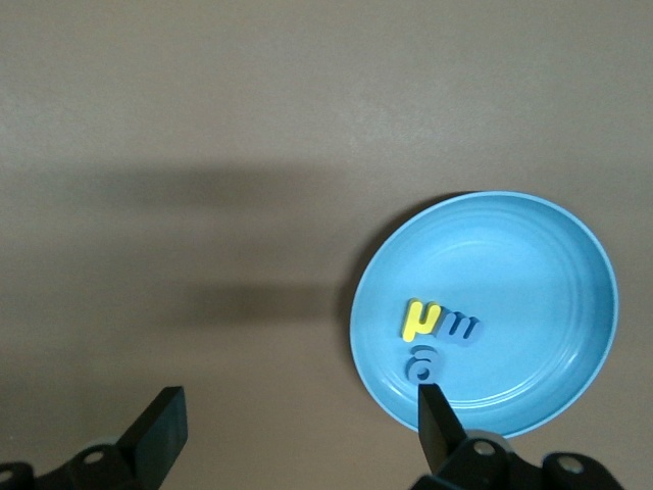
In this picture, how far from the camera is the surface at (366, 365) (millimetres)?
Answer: 299 mm from the camera.
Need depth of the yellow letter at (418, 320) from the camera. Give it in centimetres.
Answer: I'd say 30.3 cm.
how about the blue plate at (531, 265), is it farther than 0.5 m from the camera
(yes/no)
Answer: No
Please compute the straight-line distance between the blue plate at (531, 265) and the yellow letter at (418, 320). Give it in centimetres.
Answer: Straight line: 9.4 cm.
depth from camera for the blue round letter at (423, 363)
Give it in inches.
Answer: I'd estimate 12.1 in.
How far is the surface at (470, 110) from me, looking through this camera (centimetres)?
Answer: Somewhere near 27.6 cm.
